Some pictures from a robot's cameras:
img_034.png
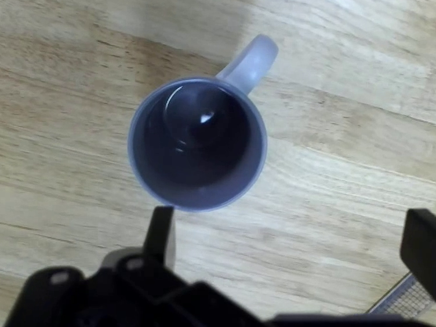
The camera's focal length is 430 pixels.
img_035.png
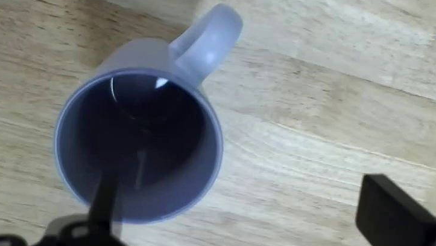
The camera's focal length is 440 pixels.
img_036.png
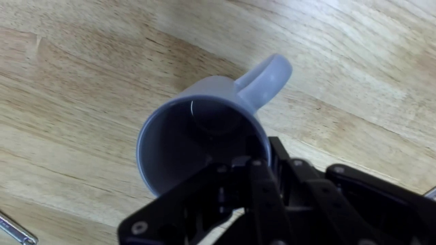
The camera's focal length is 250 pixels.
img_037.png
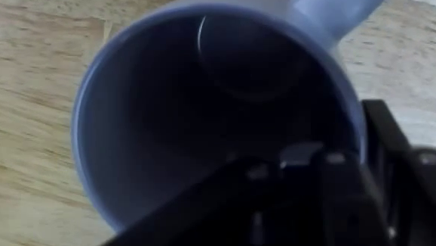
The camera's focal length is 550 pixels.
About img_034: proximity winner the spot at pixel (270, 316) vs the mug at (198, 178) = the mug at (198, 178)
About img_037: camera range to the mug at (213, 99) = 10.7 inches
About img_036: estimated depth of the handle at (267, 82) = 6.7 inches
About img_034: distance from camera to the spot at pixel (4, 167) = 15.2 inches
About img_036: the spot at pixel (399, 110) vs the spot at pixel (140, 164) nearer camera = the spot at pixel (140, 164)
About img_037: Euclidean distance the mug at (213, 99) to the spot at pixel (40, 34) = 3.8 inches
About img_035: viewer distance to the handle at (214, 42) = 8.9 inches
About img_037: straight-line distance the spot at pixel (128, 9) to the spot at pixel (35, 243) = 6.0 inches
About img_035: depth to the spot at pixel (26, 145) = 13.5 inches
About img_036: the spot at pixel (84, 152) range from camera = 11.6 inches
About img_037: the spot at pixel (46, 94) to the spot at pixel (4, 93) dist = 0.9 inches
